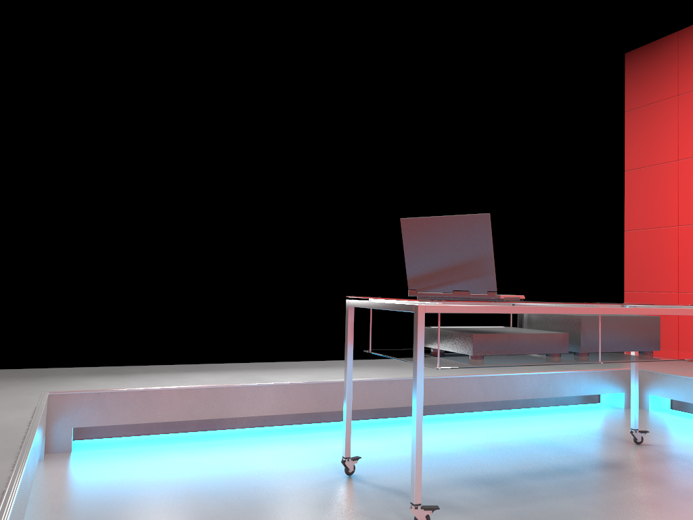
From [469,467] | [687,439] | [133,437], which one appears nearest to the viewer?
[469,467]

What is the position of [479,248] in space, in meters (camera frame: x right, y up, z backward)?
(0.44, 0.04, -2.00)

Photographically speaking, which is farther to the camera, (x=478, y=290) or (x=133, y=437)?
(x=133, y=437)

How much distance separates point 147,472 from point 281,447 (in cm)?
61

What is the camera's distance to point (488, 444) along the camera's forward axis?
284cm

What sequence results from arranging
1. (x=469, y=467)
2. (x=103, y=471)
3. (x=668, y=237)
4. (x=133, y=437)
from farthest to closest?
(x=668, y=237)
(x=133, y=437)
(x=469, y=467)
(x=103, y=471)

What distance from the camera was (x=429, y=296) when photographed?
7.03ft

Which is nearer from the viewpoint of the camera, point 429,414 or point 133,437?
point 133,437

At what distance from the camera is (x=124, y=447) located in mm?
2620

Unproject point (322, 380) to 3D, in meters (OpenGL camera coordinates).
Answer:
(-0.12, -0.61, -3.02)

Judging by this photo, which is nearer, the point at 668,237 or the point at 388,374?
the point at 388,374

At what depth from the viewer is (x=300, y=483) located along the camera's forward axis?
2.21 metres

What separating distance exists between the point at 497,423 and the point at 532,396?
1.20 ft

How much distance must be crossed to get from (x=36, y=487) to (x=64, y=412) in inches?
19.1

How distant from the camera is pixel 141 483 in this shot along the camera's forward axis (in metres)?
2.16

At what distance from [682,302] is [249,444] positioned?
11.3ft

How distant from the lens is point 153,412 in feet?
8.78

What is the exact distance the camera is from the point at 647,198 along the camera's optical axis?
4.78 meters

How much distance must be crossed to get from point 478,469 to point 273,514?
0.94 m

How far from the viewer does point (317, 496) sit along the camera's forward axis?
6.79ft

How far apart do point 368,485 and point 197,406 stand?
0.95 metres

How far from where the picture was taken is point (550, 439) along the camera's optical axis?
2972 millimetres

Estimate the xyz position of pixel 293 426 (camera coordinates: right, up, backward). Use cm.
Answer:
(-27, -86, -309)
